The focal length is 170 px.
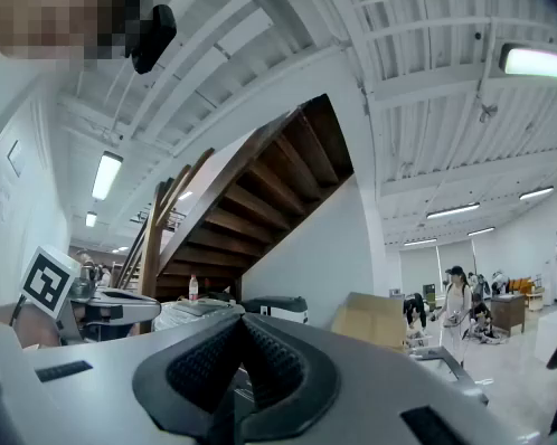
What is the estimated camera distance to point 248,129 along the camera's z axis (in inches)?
45.64

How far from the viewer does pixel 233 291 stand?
239.9cm

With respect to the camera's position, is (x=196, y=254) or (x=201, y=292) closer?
(x=196, y=254)

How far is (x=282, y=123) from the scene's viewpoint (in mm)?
1059

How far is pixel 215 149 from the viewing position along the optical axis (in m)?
1.304

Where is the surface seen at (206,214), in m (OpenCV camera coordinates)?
(-0.562, -0.069, 1.238)

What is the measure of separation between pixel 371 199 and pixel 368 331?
6.252ft

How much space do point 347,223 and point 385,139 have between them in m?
1.019

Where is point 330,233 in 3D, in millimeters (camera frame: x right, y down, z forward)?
(630, 126, 2037)

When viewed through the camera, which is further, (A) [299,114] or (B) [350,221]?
(B) [350,221]

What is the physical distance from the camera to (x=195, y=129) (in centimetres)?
120.1

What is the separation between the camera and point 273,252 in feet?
7.489

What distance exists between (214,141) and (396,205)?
3.528 meters

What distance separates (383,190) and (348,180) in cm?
79.1

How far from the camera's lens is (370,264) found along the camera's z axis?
178.1cm

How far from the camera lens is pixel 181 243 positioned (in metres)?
1.304

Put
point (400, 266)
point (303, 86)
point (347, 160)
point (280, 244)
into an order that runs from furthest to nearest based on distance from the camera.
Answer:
point (400, 266)
point (280, 244)
point (347, 160)
point (303, 86)

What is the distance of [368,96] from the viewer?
3.017ft

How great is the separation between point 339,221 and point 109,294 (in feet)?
6.919

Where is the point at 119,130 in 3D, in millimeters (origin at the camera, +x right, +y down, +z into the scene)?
(-1192, -742, 858)

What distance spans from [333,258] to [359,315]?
797mm

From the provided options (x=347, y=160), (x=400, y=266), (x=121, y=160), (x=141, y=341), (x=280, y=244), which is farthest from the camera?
(x=400, y=266)

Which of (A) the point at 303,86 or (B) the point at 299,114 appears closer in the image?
(A) the point at 303,86
